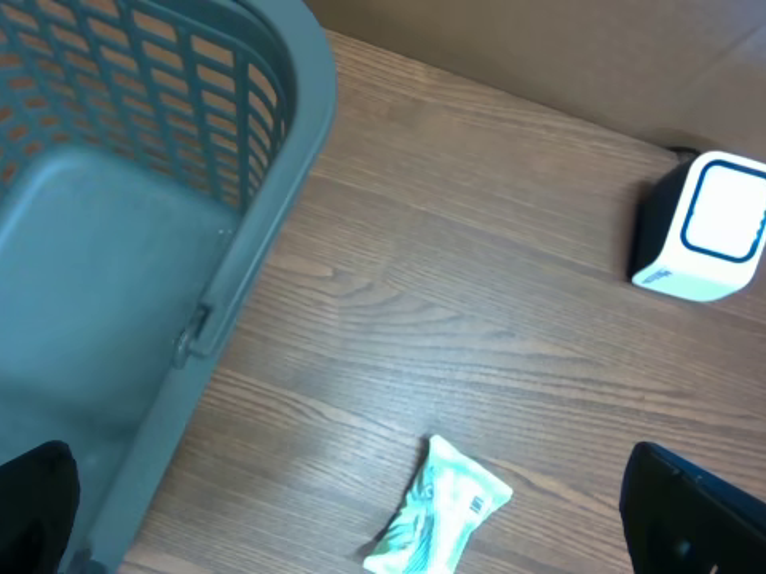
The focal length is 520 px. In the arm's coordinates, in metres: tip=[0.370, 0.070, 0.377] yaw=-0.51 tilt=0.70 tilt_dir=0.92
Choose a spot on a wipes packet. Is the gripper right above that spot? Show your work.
Wipes packet: at (457, 493)
Where the gripper would land: (290, 427)
Offset right in the image ≈ 0.141 m
Offset up in the image ≈ -0.054 m
Image right, in the arm's axes = (cos(yaw), sin(yaw)) = (cos(-0.51), sin(-0.51)) = (0.873, -0.488)
Image up, in the arm's axes = (-sin(yaw), cos(yaw)) = (0.488, 0.873)
Move = offset right × image right + offset up × image up = 0.141 × (0.873, -0.488) + (-0.054) × (0.488, 0.873) = (0.097, -0.116) m
Goal = tip + move = (0.370, 0.070) + (0.097, -0.116) = (0.467, -0.046) m
Distance to move = √(0.097² + (-0.116)²) = 0.151 m
Lined up (within 0.02 m)? 0.151 ≥ 0.02, so no
